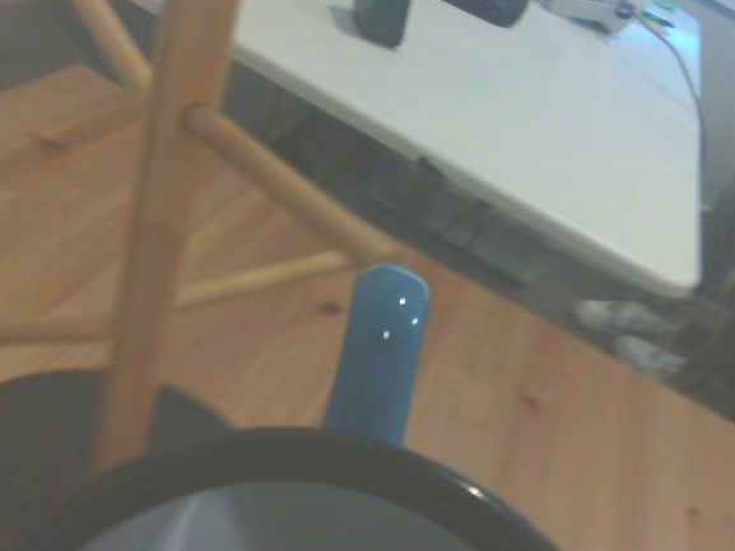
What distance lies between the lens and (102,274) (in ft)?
1.52

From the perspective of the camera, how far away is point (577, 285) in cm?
214.5

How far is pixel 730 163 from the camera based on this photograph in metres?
2.10

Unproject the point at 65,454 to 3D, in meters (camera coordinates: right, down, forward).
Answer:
(-0.131, 0.078, 0.341)

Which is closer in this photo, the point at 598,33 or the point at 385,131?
the point at 385,131

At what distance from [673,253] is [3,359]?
58.9 centimetres

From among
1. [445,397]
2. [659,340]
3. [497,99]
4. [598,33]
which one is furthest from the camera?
[659,340]

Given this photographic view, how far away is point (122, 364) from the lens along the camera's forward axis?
27.2cm

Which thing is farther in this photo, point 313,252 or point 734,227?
point 734,227

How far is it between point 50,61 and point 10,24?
0.333ft

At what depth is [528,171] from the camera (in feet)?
2.54

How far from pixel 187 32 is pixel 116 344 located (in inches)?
4.65

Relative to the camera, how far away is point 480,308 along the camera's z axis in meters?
0.58

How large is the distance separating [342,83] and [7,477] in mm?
540

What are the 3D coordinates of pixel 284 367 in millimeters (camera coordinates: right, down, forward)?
(-49, 55, 464)

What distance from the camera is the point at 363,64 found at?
0.83 metres

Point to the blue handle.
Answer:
[380, 358]

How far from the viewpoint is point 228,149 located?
0.19 metres
